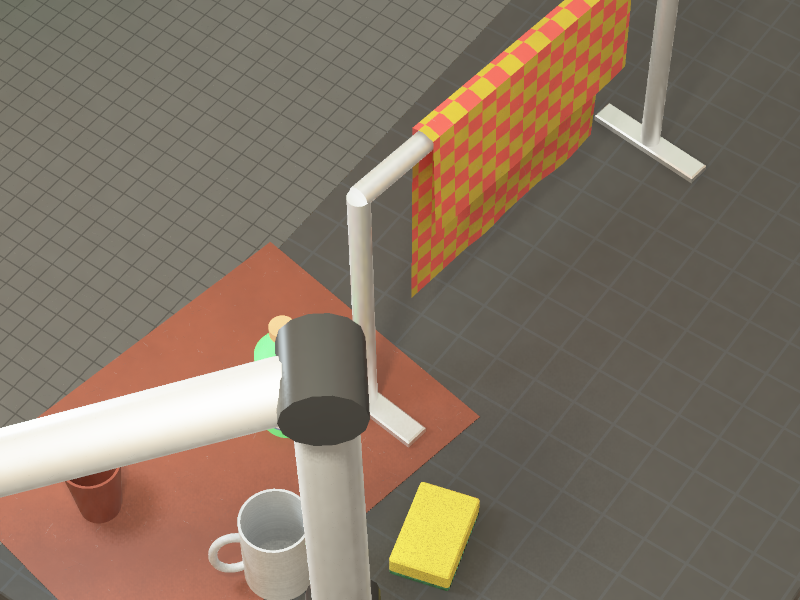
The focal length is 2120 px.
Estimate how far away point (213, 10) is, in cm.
409.0
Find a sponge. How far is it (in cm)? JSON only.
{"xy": [434, 536], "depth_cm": 238.0}
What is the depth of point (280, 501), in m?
2.341
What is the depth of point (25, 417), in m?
3.544
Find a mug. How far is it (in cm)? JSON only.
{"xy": [269, 530], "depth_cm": 238.9}
